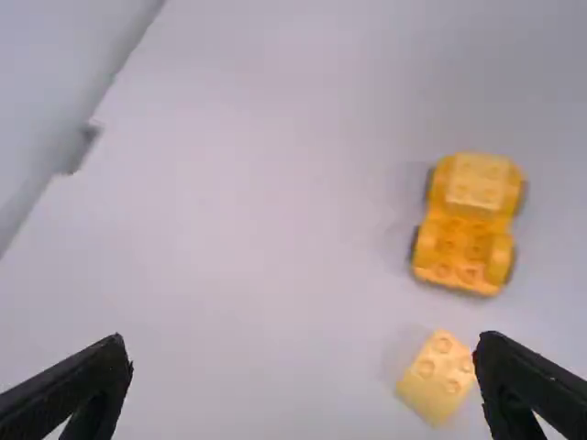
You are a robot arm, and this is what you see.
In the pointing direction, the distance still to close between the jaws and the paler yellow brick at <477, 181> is 0.147 m.
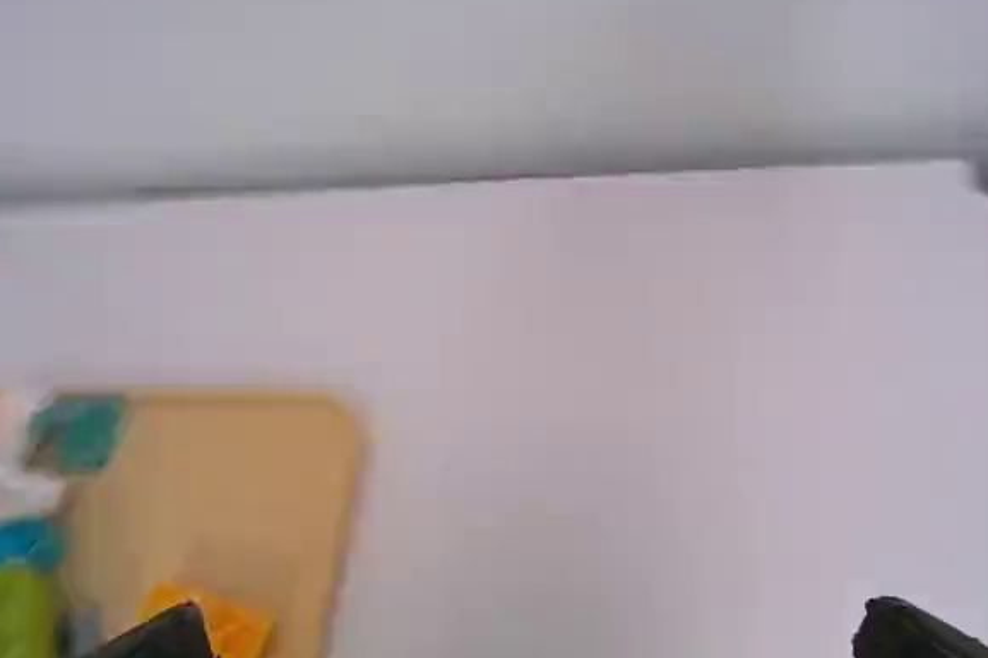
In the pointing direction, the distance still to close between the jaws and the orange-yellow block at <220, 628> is 0.153 m.
